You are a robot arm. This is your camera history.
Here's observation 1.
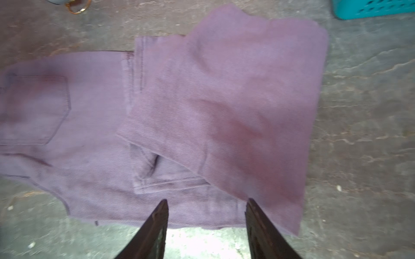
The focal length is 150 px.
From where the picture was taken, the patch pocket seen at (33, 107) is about 0.282 m away.
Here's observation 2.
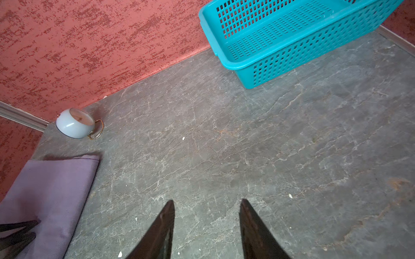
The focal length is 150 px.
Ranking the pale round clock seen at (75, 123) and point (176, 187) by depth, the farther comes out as the pale round clock seen at (75, 123).
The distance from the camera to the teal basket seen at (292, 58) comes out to 0.285 m.
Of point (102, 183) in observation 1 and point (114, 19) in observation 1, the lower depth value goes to point (102, 183) in observation 1.
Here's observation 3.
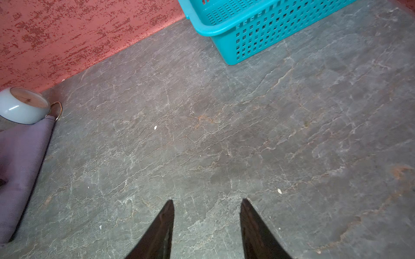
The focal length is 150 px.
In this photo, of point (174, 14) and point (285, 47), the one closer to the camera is point (285, 47).
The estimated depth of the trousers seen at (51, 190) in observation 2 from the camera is 0.427 m.
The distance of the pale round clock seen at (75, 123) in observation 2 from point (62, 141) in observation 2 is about 0.214 m.
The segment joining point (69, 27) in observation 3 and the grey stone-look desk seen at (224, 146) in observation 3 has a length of 0.494 m.
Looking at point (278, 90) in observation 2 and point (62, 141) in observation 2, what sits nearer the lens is point (278, 90) in observation 2.
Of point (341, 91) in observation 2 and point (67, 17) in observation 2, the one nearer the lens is point (341, 91) in observation 2.
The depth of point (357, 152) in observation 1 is 0.178 m.
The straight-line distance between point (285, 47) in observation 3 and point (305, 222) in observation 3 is 0.261 m.
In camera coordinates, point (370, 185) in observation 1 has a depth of 0.169 m.
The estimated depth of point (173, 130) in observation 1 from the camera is 0.177 m.
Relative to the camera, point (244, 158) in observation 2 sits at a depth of 0.276 m.
